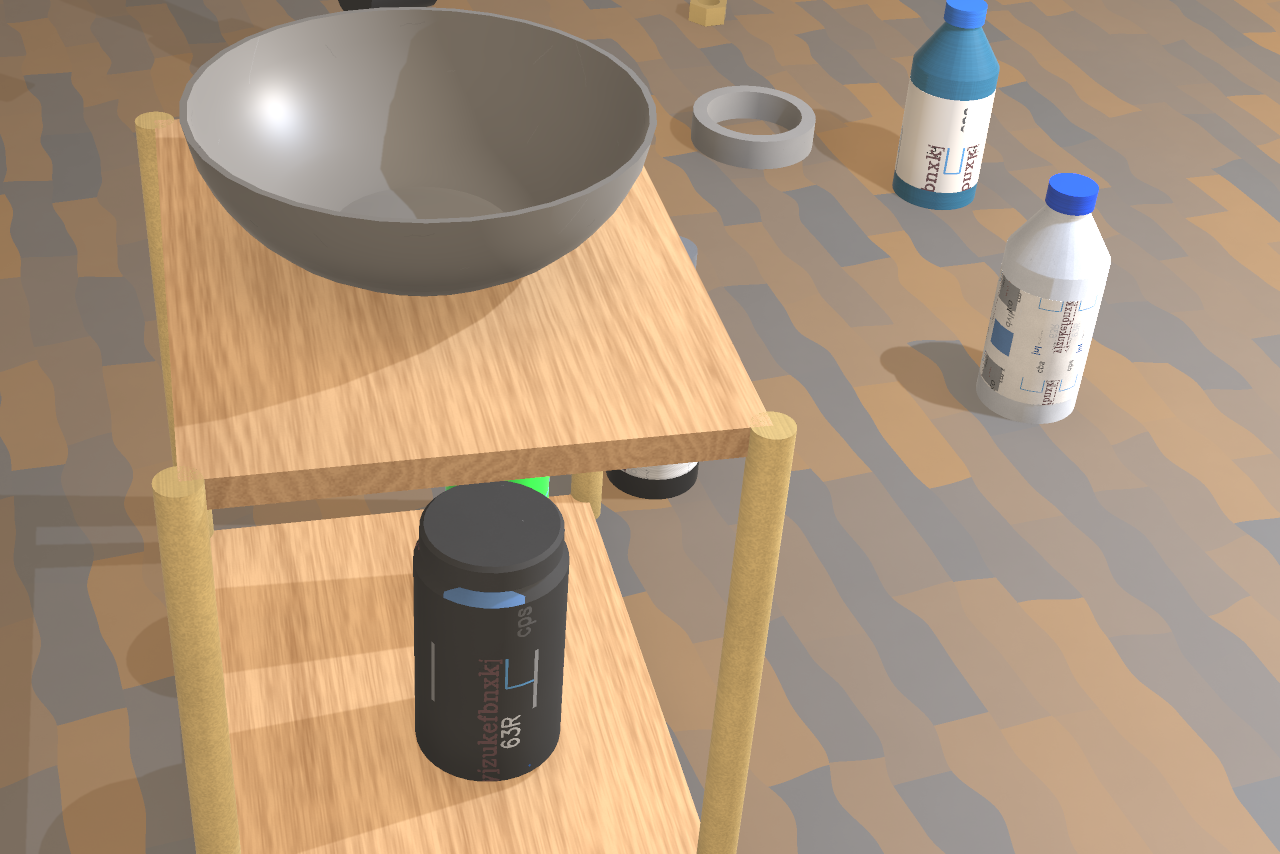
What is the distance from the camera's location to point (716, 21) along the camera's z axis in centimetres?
163.6

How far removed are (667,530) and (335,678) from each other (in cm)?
22.8

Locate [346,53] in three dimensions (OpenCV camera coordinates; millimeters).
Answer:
(-133, -169, 822)

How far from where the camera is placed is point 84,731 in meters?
0.903

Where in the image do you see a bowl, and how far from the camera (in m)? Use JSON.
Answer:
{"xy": [418, 144], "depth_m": 0.830}

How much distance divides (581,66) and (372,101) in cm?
9.8

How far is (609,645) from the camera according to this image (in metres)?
0.957

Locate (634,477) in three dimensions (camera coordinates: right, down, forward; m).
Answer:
(-0.003, 0.030, 1.074)

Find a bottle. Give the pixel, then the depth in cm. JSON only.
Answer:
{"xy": [947, 111], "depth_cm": 134.1}

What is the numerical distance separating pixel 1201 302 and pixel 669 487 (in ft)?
1.521

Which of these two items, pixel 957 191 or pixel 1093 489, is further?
pixel 957 191

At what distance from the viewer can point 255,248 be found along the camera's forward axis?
2.536 feet

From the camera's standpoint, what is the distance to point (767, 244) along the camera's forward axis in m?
1.331

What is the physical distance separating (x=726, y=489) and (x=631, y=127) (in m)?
0.360

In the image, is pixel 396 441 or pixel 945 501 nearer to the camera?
pixel 396 441

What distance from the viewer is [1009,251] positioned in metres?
1.126

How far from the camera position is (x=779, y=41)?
1619mm

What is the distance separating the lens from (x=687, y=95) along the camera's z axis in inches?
59.85
